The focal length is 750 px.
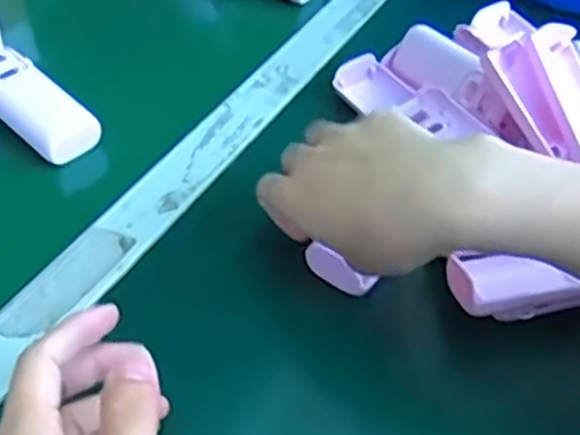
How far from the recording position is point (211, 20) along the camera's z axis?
2.391 ft

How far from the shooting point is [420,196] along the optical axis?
0.316m

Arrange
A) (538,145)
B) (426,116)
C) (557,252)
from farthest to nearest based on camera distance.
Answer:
(426,116) > (538,145) > (557,252)

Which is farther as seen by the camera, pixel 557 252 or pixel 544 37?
pixel 544 37

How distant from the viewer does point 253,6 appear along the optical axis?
2.285ft

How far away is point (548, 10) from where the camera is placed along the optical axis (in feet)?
2.083

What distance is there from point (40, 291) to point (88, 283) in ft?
0.085

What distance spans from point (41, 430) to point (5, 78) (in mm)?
310

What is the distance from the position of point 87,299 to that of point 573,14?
46.2cm

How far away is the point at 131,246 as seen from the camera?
44.9cm

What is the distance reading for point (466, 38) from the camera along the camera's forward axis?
55.1cm

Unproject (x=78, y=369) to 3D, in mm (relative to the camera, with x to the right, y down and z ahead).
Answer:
(-96, 69, 344)

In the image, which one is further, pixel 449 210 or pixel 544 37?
pixel 544 37

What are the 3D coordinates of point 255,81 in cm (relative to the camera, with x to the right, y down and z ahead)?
(-2.6, -10.4, 56.8)

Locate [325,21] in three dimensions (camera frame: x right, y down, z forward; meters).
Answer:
(0.030, -0.164, 0.623)

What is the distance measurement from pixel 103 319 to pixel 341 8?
387 mm

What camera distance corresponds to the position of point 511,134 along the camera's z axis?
1.582 ft

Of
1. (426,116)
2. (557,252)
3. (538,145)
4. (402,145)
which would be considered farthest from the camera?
(426,116)

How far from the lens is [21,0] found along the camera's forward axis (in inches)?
31.54

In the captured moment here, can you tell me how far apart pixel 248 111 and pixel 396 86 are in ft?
0.359

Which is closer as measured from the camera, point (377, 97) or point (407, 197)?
point (407, 197)

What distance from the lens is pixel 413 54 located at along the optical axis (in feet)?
1.760
